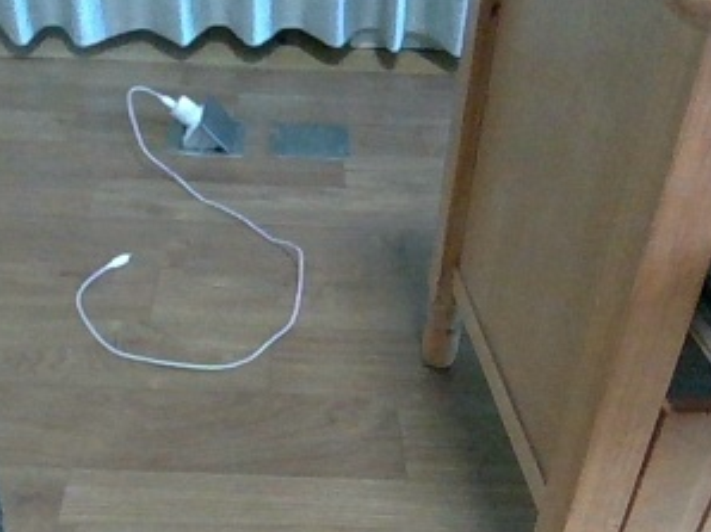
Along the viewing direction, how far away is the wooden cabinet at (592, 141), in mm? about 564 millimetres
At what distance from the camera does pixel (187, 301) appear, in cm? about 109.8 centimetres
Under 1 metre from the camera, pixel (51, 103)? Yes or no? no
